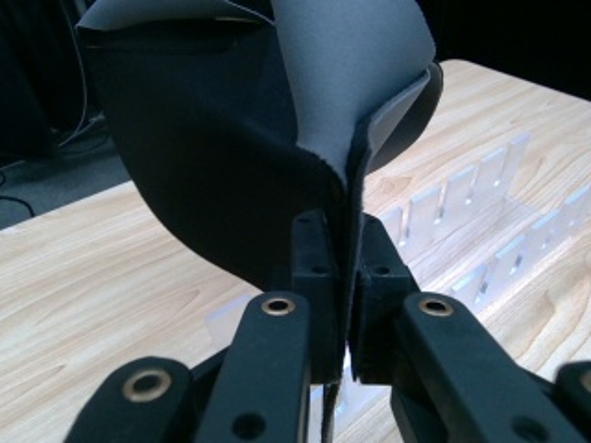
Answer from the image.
Camera-to-point at column 453, row 359 range? Measure in mm. Tell me briefly. -> About 60 millimeters.
Quick sanity check: the point at column 276, row 318 more than 55 millimeters out from the camera? (Y/N) -> Y
How far back from the lens is the point at column 375, row 338? Measure in mm. Tell me briefly. -> It's about 84 millimeters away.
From this vantage point, how far off is the point at column 388, row 318? Measure in mm. Tell me briefly. -> Roughly 82 millimeters from the viewpoint.
How far is the point at column 266, row 314 from me, looking through this camera? Measure in mm. Tell me briefly. -> Approximately 71 millimeters.
The point at column 294, row 335: less than 100 millimeters from camera? (Y/N) -> Y
How far do you reckon the point at column 362, row 307 is from the point at column 375, row 338? Measure in mm. Tell me briefly. -> It's about 8 millimeters.
Guess how far the point at column 362, row 307 is from the lens. Measure in mm. Tell me briefly. -> I'd say 81 millimeters.
